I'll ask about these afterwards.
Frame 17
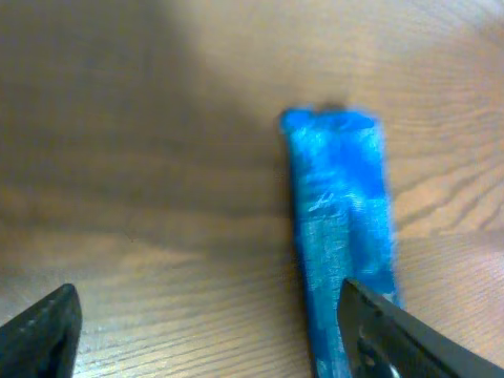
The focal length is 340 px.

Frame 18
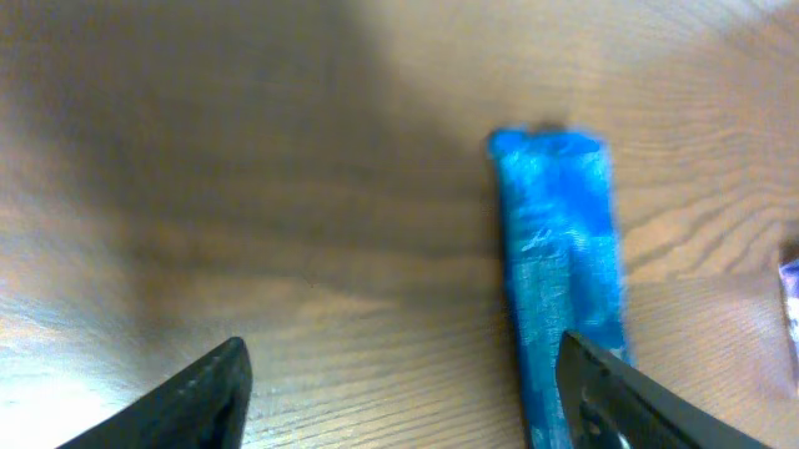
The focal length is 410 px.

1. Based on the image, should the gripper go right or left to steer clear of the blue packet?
left
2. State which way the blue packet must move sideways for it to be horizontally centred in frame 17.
left
